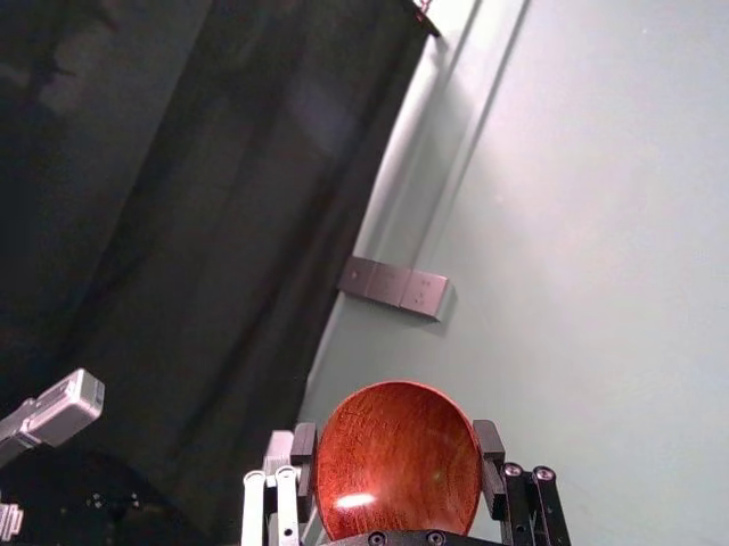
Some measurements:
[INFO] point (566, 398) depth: 0.771 m
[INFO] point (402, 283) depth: 0.947 m
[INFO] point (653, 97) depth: 0.848 m
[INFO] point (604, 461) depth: 0.717 m
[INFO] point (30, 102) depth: 0.653 m
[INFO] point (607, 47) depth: 0.926 m
